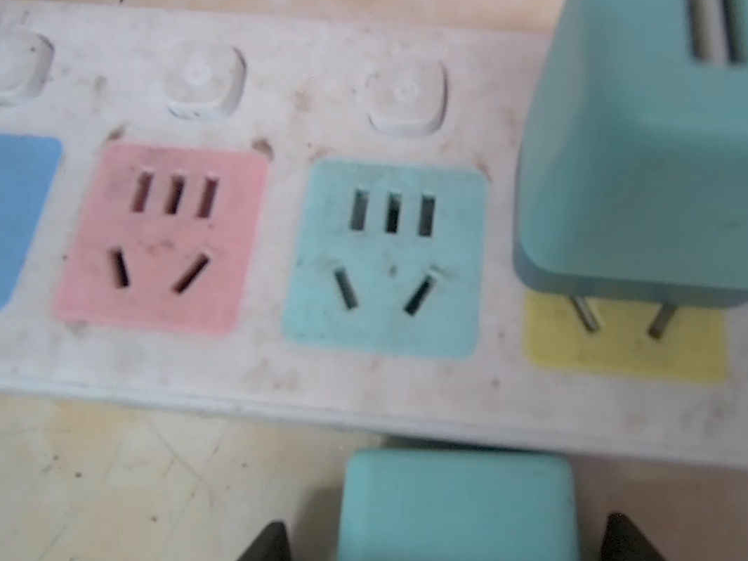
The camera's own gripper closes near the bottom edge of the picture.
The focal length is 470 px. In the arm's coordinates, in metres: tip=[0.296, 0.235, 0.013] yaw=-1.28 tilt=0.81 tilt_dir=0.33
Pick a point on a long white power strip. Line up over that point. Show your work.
Long white power strip: at (314, 91)
Spot straight below the gripper: (435, 552)
Gap right in the image ≈ -0.023 m
Gap up in the image ≈ 0.082 m
Image right, in the arm's axes = (cos(yaw), sin(yaw)) = (cos(-1.28), sin(-1.28)) = (0.287, -0.958)
Image up, in the arm's axes = (-sin(yaw), cos(yaw)) = (0.958, 0.287)
Move = gap right · image right + gap up · image up = -0.023 · (0.287, -0.958) + 0.082 · (0.958, 0.287) = (0.072, 0.046) m
New position = tip + move = (0.296, 0.235) + (0.072, 0.046) = (0.368, 0.281) m
Distance to move = √(0.072² + 0.046²) = 0.085 m
Lined up already (within 0.02 m)? 0.085 ≥ 0.02, so no
